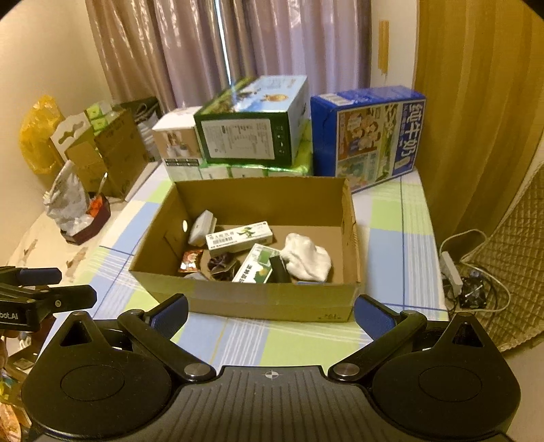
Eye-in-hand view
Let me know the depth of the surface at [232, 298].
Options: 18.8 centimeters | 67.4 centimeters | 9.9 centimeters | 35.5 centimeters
35.5 centimeters

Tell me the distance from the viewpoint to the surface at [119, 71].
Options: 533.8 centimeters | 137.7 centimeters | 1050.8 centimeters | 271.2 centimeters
137.7 centimeters

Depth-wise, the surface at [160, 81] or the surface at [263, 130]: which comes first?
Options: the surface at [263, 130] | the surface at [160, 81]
the surface at [263, 130]

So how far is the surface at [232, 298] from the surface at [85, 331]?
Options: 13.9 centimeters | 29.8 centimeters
29.8 centimeters

